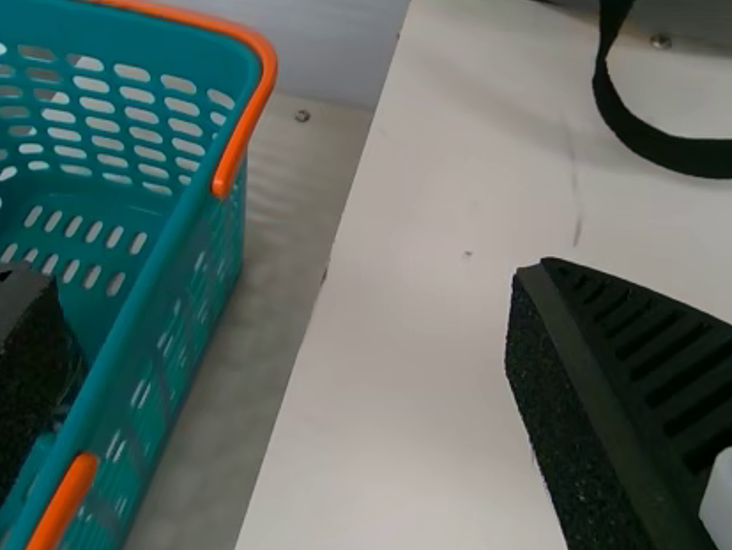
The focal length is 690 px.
which one closer to camera, the spot at pixel (7, 290) or the spot at pixel (204, 407)?
the spot at pixel (7, 290)
What's the distance from my viewpoint to the teal basket @ (32, 4)?
0.40 meters
I'd like the distance from the camera to the spot at pixel (114, 66).
0.43 meters
Estimate depth: the spot at pixel (168, 13).
0.39 meters
how far is the spot at pixel (649, 269) from the teal basket @ (32, 4) in real life
0.39 meters
How much further from the camera does the spot at pixel (319, 122) appear to be than the spot at pixel (649, 269)?
0.23 meters
For this image, determine the depth of the spot at pixel (669, 411).
0.09 meters
